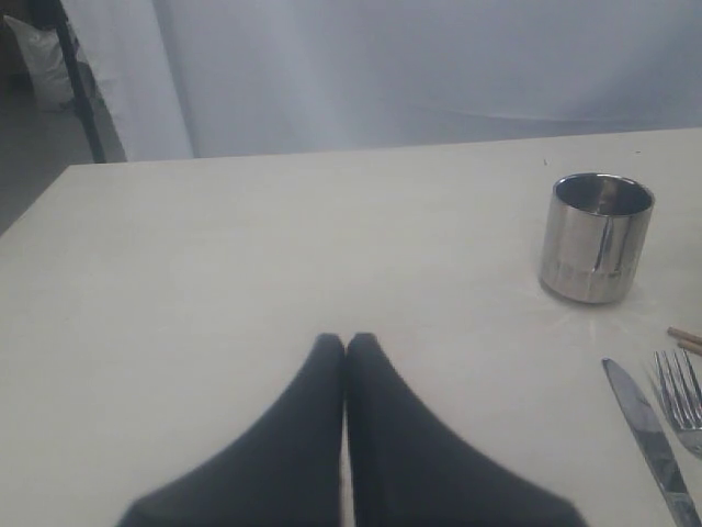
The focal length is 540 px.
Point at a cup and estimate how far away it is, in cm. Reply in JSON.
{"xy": [606, 247], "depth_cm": 37.6}
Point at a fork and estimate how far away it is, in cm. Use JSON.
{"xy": [681, 395], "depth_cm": 33.2}
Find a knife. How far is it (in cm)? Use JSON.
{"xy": [644, 425], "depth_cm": 31.5}
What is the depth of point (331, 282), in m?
0.452
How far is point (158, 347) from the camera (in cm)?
40.2
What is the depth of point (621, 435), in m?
0.312
